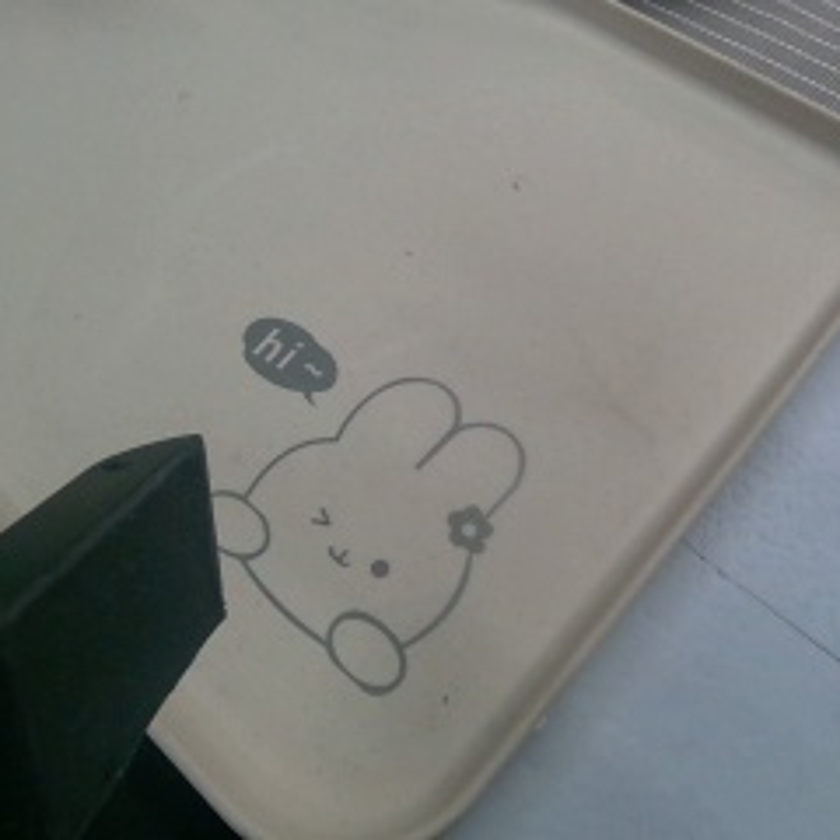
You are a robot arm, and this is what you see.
- the rabbit drawing at (369,526) real width: 6.4 cm
- distance from camera to the rabbit drawing at (369,526): 18.9 cm
